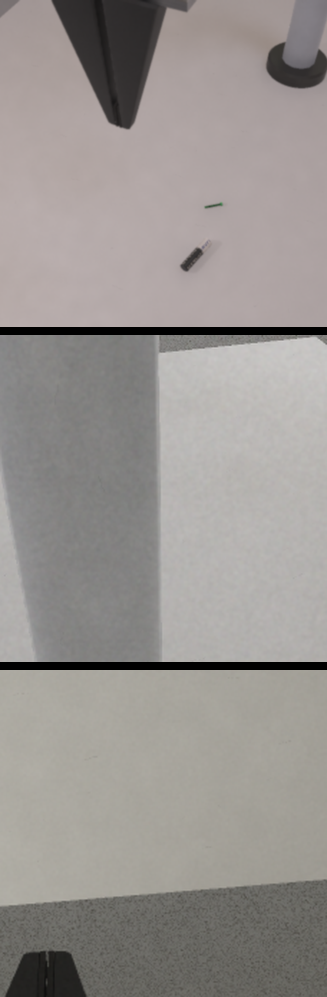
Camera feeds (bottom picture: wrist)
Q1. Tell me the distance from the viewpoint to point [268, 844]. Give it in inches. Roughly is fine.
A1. Roughly 19in from the viewpoint.

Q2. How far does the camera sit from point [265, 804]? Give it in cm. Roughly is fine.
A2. It's roughly 45cm from the lens.

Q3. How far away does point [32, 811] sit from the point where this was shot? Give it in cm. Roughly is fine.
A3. That's 39cm.

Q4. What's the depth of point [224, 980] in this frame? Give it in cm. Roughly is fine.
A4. 178cm from the camera.

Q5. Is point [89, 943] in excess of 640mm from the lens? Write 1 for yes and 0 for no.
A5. 1

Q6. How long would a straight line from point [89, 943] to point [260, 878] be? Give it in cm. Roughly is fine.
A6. 111cm or so.

